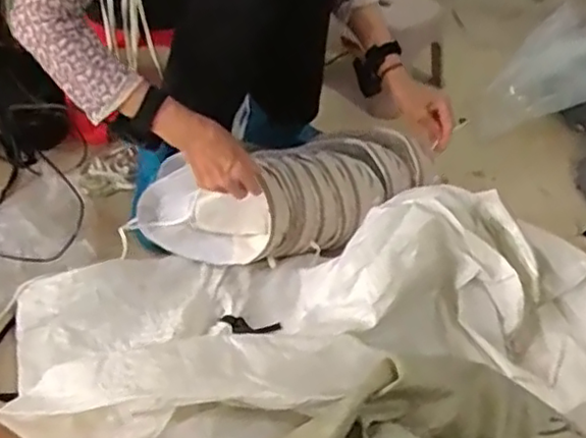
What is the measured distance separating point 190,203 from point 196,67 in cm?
21.5

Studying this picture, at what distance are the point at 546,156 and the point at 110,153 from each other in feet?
2.788

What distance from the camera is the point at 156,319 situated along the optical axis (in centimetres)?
95.3

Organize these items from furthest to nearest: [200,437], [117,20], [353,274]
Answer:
1. [117,20]
2. [353,274]
3. [200,437]

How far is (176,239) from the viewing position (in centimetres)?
108.8

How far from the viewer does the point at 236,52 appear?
104.4 centimetres

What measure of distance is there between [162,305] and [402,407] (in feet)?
1.539

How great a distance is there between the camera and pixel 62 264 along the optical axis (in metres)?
1.066

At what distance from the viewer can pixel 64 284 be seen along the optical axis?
0.939 meters

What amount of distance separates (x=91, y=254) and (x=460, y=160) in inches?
28.10

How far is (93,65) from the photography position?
846mm

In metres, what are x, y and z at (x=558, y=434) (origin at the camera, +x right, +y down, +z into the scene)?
(0.268, 0.217, 0.667)

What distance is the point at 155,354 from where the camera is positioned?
0.679 meters

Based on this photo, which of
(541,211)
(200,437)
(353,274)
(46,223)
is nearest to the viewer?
(200,437)

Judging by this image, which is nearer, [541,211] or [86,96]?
[86,96]

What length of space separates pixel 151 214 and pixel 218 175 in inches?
9.80

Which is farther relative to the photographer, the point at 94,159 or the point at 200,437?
the point at 94,159

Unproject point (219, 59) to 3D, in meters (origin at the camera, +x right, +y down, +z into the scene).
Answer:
(-0.116, -0.251, 1.049)

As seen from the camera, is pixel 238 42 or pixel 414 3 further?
pixel 414 3

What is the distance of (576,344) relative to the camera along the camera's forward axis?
0.920 metres

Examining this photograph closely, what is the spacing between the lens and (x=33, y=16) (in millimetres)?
818

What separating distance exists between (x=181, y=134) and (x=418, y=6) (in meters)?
0.693

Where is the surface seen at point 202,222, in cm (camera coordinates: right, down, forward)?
(-14.8, 0.6, 108.0)
